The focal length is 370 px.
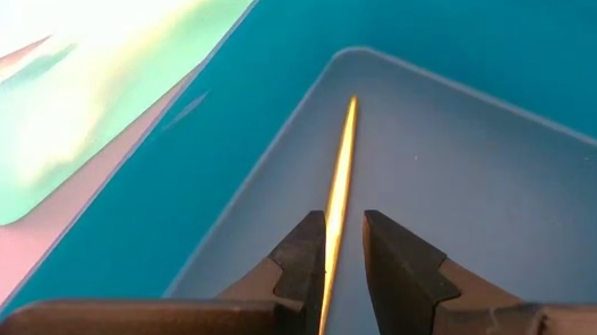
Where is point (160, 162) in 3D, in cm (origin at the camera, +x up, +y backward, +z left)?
(0.2, -12.4, 4.6)

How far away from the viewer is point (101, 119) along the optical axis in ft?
0.66

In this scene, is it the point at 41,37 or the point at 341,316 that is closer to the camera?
the point at 341,316

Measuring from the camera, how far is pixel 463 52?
162 millimetres

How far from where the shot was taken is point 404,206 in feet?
0.51

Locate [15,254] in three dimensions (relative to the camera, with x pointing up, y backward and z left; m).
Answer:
(-0.042, -0.178, 0.136)

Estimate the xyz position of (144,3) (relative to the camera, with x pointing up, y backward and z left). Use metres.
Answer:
(0.102, -0.228, 0.096)

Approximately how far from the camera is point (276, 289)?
62 millimetres

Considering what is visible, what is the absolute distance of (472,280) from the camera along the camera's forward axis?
0.212 ft

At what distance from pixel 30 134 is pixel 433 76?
0.715 feet

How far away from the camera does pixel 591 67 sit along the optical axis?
13.5 cm

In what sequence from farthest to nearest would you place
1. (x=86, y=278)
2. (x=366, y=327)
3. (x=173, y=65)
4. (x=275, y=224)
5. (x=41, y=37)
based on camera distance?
(x=41, y=37), (x=173, y=65), (x=275, y=224), (x=366, y=327), (x=86, y=278)

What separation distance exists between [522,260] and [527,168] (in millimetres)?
40

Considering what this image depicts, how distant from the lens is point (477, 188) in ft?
0.50

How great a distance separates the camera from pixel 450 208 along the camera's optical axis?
15.2cm

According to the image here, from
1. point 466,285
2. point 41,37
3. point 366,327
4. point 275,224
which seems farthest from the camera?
point 41,37

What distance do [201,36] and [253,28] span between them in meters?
0.09

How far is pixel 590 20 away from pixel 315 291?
0.445 ft

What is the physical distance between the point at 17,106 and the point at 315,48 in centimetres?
17.6

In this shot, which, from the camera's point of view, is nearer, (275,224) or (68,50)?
(275,224)

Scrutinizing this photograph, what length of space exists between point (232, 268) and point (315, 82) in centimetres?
9.9

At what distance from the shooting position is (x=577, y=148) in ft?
0.50

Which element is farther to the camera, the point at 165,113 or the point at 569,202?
the point at 569,202
